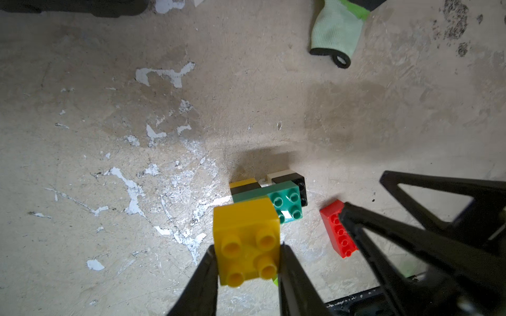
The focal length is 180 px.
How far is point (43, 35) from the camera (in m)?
0.16
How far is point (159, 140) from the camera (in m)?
0.19
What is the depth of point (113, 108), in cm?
18.2
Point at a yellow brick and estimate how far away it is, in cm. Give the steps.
Position in the image: (245, 222)
Edges: (214, 248), (279, 237)
Apparent size = √((279 − 214)² + (248 − 237)²) = 66 px
Actual size ≈ 3.1 cm
Depth = focal length × actual size / apparent size = 180 × 3.1 / 66 = 8.5 cm
